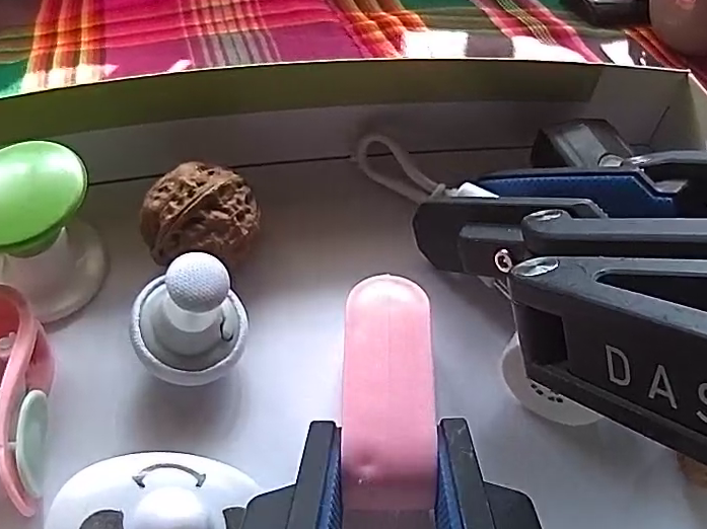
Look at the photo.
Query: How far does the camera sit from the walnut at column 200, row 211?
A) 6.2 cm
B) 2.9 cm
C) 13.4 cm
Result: C) 13.4 cm
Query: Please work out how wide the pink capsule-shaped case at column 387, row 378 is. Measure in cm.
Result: 1.8 cm
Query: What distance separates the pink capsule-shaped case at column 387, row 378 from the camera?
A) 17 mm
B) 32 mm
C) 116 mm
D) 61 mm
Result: C) 116 mm
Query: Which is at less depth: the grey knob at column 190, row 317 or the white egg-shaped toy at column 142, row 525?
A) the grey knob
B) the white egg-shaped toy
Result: B) the white egg-shaped toy
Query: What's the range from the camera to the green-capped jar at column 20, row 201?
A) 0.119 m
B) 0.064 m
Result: A) 0.119 m
